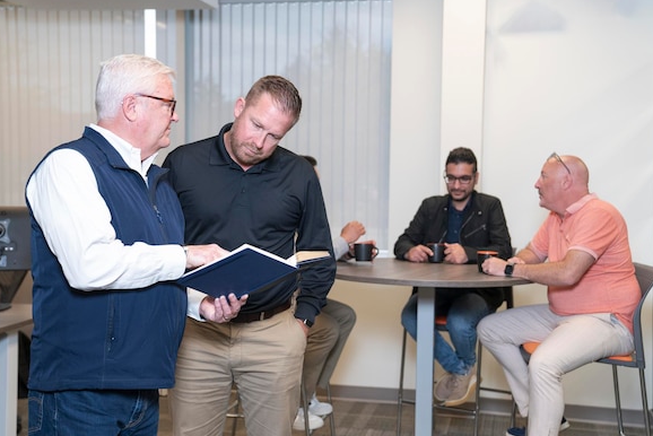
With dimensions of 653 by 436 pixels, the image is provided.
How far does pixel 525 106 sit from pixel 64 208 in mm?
3367

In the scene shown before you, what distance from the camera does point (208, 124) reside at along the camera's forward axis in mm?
5074

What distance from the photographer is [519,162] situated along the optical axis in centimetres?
450

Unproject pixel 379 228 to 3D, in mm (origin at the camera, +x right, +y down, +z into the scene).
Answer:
(334, 68, 4915)

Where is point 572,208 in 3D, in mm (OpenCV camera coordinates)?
(1061, -41, 3336)

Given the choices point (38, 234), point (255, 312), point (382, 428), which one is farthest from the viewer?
point (382, 428)

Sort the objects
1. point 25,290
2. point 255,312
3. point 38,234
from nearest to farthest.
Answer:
point 38,234, point 255,312, point 25,290

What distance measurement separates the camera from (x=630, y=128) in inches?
172

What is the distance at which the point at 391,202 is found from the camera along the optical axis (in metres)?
4.72

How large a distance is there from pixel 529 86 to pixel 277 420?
280 cm

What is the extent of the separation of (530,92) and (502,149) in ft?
1.20

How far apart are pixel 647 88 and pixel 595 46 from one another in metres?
0.37

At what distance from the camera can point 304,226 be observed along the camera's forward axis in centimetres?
254

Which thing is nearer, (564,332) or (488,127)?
(564,332)

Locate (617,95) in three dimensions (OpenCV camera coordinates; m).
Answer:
(1.65, -0.69, 4.38)

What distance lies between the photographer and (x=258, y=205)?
7.88ft

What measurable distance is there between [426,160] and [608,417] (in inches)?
71.6

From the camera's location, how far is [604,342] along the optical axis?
306 cm

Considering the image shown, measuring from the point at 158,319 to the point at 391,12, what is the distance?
11.3 feet

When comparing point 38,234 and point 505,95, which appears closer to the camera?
point 38,234

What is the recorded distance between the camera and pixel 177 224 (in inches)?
78.5

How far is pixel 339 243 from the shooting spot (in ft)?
11.4

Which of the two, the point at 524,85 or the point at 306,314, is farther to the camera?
the point at 524,85
